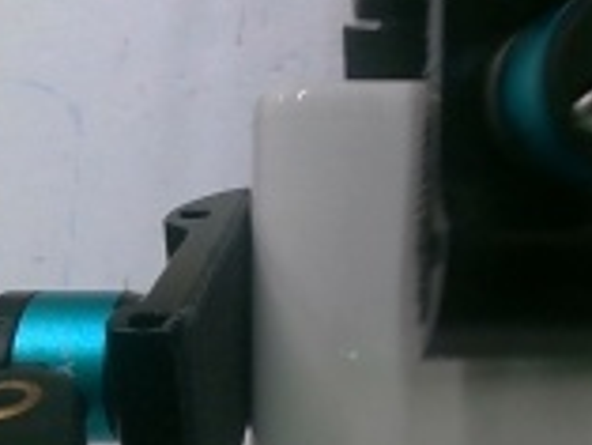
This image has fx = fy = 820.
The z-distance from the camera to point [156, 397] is 7.7 centimetres.
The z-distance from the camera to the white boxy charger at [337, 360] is 9.4 centimetres.
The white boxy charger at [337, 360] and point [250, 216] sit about 2.1 centimetres from each other.
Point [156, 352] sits 7.6 centimetres from the camera.
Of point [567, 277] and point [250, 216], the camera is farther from point [250, 216].
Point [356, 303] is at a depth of 9.4 centimetres.
